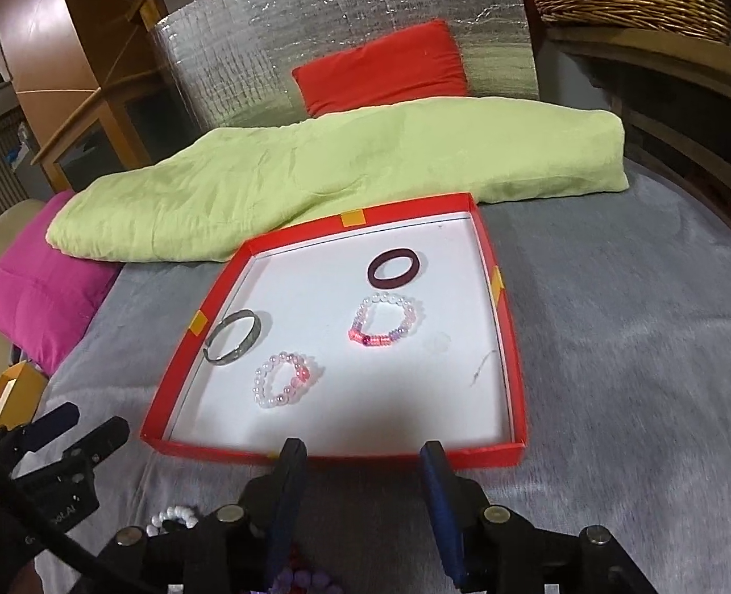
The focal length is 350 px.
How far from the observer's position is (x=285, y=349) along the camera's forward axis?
0.28 m

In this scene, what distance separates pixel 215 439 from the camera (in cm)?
22.7

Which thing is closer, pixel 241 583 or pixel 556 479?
pixel 241 583

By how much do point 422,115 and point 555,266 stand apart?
28.4 cm

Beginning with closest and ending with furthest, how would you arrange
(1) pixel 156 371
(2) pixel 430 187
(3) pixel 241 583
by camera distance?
(3) pixel 241 583
(1) pixel 156 371
(2) pixel 430 187

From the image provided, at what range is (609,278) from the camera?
0.833ft

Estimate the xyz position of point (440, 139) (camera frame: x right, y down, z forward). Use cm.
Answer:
(9.2, -19.8, 39.6)

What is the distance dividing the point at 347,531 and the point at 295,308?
0.658ft

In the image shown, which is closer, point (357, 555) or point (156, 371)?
point (357, 555)

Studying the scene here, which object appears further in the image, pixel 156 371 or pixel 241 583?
pixel 156 371

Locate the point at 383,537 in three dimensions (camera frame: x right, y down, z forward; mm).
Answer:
(10, 125, 152)

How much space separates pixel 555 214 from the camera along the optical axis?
34.3cm

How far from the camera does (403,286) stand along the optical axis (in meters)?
0.30

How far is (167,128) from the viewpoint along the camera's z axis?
2.879 ft

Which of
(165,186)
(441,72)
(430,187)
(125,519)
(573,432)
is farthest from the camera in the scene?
(441,72)

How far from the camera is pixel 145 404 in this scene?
11.26 inches

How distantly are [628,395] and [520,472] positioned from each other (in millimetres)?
94

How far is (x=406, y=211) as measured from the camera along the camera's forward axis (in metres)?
0.36

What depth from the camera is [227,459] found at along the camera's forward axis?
203 millimetres

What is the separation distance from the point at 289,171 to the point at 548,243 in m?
0.32

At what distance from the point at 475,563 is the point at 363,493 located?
0.13 metres

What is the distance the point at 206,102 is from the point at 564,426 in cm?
114.5

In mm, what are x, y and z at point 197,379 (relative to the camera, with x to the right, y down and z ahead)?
(-151, 70, 282)
